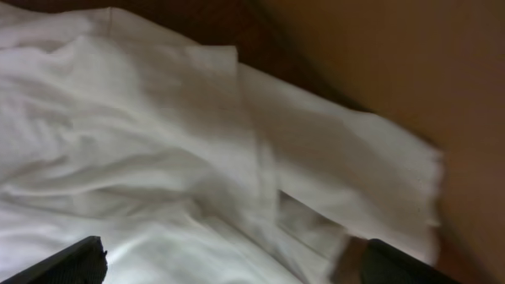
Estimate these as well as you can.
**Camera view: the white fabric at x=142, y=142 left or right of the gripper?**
My answer: left.

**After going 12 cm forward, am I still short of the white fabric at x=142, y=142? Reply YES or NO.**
NO

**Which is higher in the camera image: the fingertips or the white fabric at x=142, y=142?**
In the camera image, the white fabric at x=142, y=142 appears higher than the fingertips.

